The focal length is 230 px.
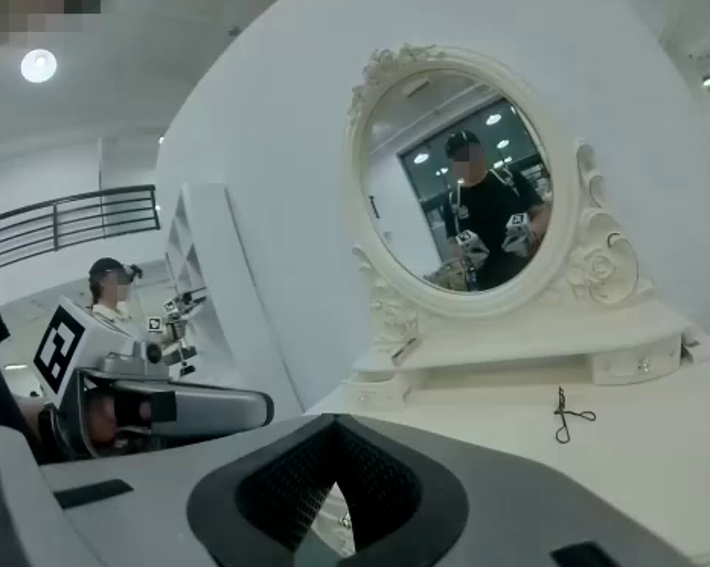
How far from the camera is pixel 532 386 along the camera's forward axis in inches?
14.67

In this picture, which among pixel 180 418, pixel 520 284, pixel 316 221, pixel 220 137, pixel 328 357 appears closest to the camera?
pixel 180 418

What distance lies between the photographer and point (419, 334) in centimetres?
61.6

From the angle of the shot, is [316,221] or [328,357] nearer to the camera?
[316,221]

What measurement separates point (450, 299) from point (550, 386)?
0.29m

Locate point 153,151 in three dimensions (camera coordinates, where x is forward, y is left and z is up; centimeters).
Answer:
(311.2, 370.4, 254.3)

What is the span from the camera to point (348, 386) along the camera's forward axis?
1.849 ft

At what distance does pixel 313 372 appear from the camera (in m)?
1.02

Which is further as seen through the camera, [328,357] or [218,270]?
[218,270]

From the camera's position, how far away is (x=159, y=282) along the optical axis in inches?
124.59

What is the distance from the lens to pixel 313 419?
9.9cm

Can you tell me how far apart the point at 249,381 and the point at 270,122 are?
1218mm

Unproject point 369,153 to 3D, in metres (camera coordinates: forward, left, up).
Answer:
(0.613, -0.043, 0.373)

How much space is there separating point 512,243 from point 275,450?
0.57 meters

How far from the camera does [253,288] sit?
1.16 metres

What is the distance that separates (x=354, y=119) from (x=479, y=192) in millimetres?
387

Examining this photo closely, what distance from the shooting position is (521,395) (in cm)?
36.5

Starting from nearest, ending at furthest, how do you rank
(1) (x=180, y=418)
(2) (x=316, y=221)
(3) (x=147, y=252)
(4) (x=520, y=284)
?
(1) (x=180, y=418) < (4) (x=520, y=284) < (2) (x=316, y=221) < (3) (x=147, y=252)

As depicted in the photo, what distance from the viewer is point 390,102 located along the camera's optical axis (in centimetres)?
53.4

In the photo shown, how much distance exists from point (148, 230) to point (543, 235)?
4.46 meters

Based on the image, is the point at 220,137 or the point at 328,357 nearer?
the point at 328,357

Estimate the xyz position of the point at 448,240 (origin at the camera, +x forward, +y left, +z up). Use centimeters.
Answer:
(55.3, -23.5, 11.1)

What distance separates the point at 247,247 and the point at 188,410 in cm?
118.2
